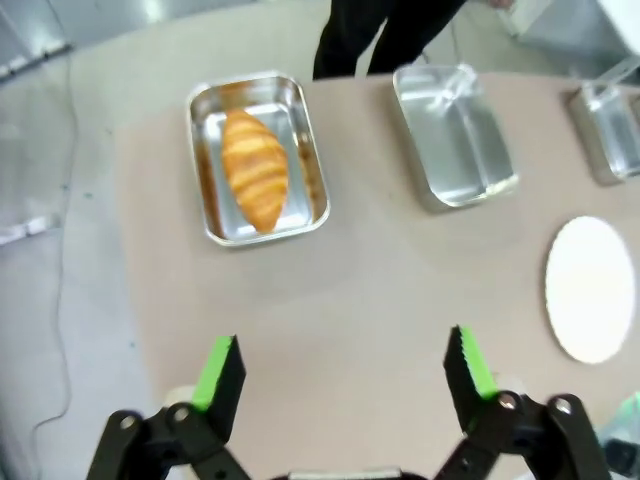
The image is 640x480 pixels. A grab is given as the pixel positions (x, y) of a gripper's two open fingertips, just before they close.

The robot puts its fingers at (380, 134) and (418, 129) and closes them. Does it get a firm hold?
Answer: Yes

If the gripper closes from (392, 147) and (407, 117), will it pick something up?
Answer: No

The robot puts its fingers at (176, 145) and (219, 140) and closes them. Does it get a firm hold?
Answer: Yes

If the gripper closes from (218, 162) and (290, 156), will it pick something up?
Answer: Yes

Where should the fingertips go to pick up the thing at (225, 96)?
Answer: [[220, 144], [287, 142]]

